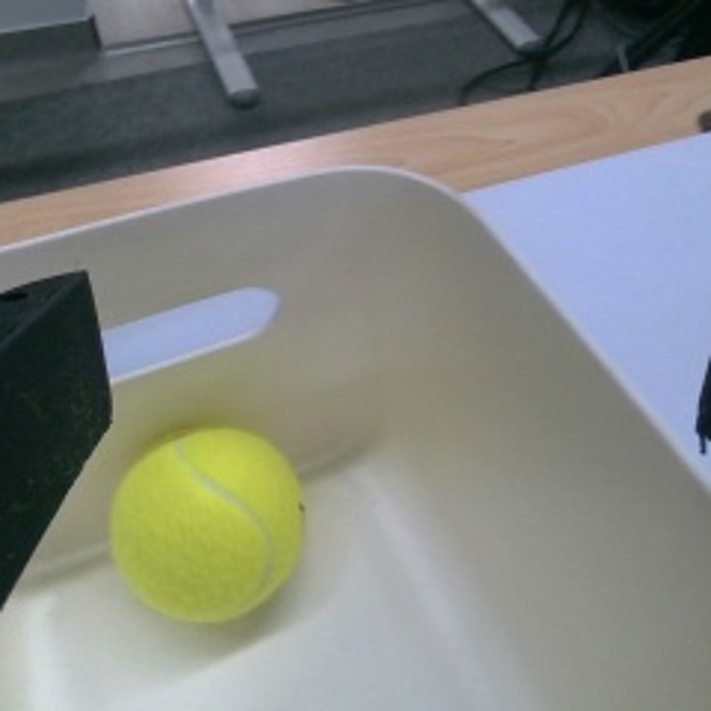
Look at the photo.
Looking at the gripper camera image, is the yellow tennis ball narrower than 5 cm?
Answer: No.
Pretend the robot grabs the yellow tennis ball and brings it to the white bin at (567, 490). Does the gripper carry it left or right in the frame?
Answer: Right.
